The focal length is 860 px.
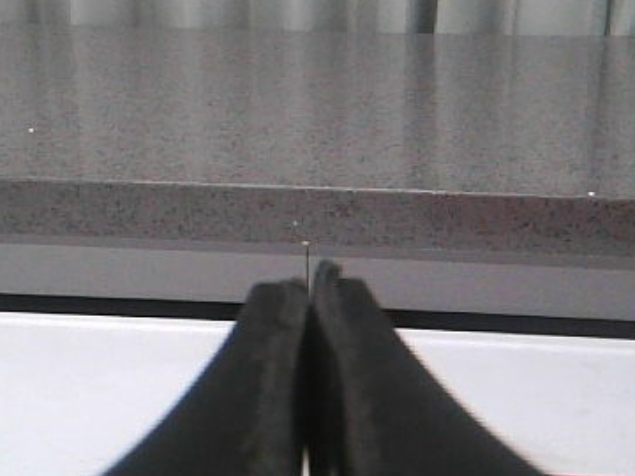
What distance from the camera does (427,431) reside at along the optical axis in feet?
0.269

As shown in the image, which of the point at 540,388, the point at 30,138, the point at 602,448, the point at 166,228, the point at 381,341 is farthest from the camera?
the point at 30,138

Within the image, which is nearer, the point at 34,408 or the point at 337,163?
the point at 34,408

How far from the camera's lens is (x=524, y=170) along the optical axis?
587mm

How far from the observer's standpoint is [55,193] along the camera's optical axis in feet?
1.859

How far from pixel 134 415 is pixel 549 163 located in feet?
1.056

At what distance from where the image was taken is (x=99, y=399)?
1.667 ft

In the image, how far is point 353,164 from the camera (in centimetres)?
59.9

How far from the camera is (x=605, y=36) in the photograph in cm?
113.5

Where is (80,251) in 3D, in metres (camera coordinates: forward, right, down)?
(0.584, -0.159, 0.009)

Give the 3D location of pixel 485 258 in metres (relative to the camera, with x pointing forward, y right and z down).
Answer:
(0.563, 0.108, 0.013)

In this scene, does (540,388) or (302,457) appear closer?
(302,457)

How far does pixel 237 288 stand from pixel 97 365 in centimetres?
10.2

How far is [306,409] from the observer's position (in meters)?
0.106

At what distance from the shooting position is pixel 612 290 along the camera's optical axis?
0.572m

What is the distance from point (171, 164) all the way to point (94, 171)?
0.053m

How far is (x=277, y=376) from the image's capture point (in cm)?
9.6

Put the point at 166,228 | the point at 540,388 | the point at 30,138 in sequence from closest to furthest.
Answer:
1. the point at 540,388
2. the point at 166,228
3. the point at 30,138

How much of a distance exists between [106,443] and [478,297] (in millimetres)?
253

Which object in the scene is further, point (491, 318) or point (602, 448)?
point (491, 318)

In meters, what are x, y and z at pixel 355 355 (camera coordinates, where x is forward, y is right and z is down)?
(0.099, 0.004, 0.013)

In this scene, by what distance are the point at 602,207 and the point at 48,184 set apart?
0.353m

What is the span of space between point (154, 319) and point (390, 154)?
7.93 inches
